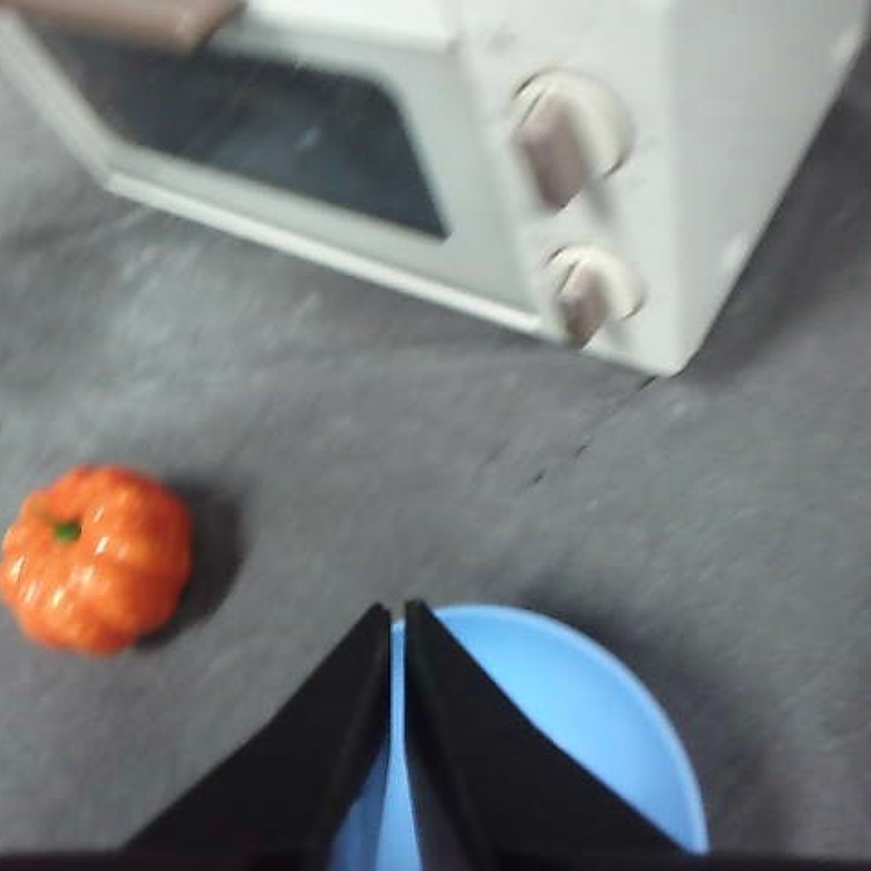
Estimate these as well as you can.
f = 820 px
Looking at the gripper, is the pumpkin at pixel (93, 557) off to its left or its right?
left

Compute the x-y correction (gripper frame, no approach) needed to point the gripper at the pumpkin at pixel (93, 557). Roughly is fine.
left by 13 centimetres; down by 10 centimetres

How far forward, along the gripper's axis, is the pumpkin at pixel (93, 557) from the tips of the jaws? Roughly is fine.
19 centimetres

